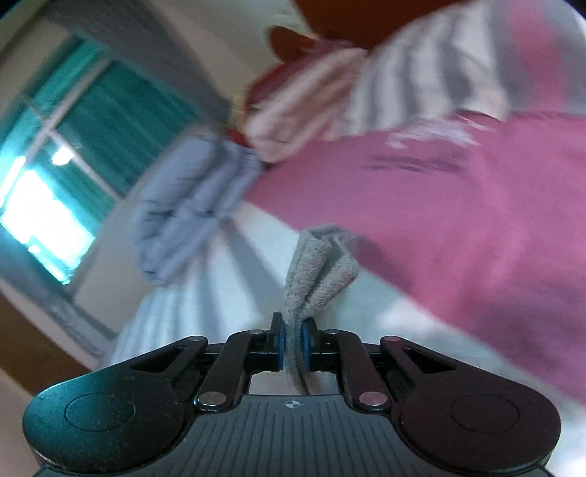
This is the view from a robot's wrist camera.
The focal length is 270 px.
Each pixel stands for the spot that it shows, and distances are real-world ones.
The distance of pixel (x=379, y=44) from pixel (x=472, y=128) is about 67.4 cm.
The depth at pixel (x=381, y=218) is 25.2 cm.
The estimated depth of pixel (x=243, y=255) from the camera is 46.5 cm.
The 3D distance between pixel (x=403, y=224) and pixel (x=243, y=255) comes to 30.4 cm.
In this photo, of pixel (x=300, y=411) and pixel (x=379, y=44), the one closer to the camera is pixel (x=300, y=411).
